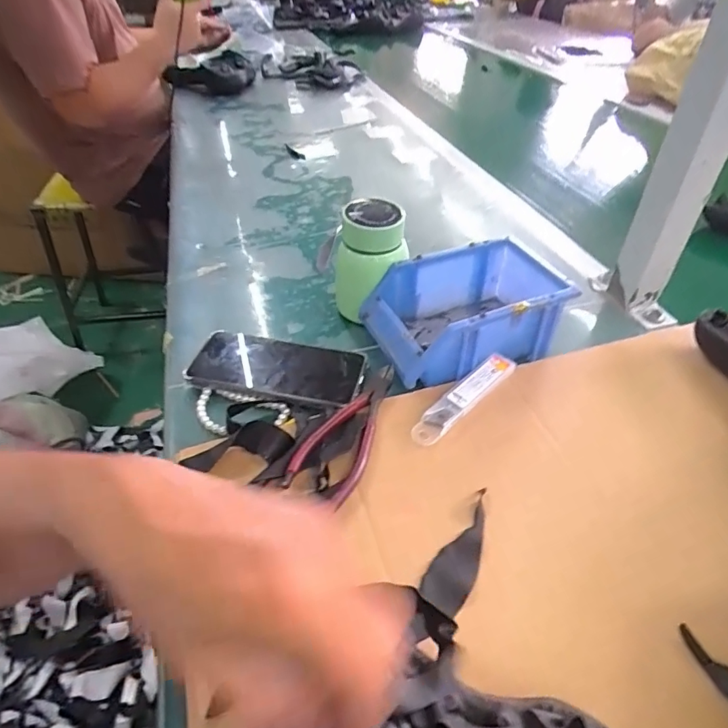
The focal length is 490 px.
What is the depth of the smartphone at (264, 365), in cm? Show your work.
Edge pixels: (195, 356), (361, 383)
True size across the view ≈ 16.0 cm
Apparent size = √((361 - 195)² + (383 - 356)²) = 168 px
Depth = focal length · true size / apparent size = 490 · 16.0 / 168 = 46.7 cm
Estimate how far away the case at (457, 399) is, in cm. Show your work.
Edge pixels: (414, 441), (505, 358)
True size across the view ≈ 10.8 cm
Apparent size = √((505 - 414)² + (441 - 358)²) = 123 px
Depth = focal length · true size / apparent size = 490 · 10.8 / 123 = 43.0 cm
